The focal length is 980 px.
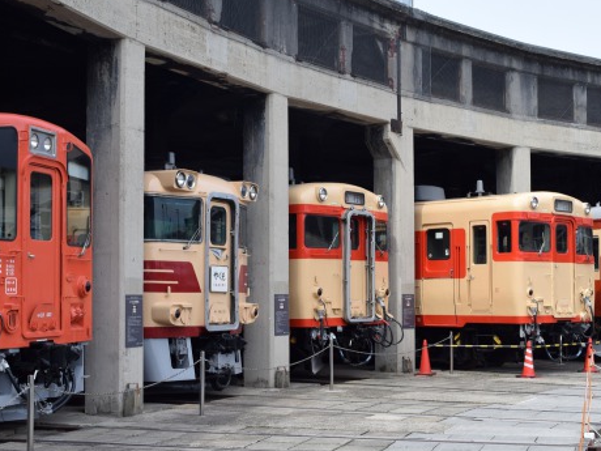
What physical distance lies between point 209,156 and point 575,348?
1142 centimetres

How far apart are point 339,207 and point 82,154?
7056mm

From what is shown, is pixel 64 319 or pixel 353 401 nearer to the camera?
pixel 64 319

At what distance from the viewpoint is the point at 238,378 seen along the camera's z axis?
19309 mm

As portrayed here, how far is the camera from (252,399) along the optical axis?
53.6ft

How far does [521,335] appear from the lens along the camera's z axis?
2069 cm

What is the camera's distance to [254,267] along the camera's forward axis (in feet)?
59.9

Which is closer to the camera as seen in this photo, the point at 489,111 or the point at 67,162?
the point at 67,162

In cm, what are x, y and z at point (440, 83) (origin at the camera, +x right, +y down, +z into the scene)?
(326, -331, 2275)

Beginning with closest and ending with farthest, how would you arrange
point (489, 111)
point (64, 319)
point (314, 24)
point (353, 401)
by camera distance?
1. point (64, 319)
2. point (353, 401)
3. point (314, 24)
4. point (489, 111)

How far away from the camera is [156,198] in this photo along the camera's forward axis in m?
15.8

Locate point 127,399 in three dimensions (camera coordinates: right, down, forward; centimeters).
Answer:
(-249, 250, 1414)

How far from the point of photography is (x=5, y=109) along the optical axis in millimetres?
20864

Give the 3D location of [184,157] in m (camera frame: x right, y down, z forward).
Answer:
(-3.31, -1.94, 28.20)

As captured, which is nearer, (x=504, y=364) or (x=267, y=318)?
(x=267, y=318)

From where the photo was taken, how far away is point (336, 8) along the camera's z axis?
2006cm

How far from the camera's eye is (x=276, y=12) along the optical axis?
1838 centimetres

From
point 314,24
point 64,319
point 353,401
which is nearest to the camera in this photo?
point 64,319

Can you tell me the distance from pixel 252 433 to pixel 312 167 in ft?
54.9

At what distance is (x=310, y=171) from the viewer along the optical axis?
93.1ft

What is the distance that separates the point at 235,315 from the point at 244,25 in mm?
5150

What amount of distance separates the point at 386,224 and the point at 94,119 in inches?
322

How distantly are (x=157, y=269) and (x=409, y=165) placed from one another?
8.00 meters
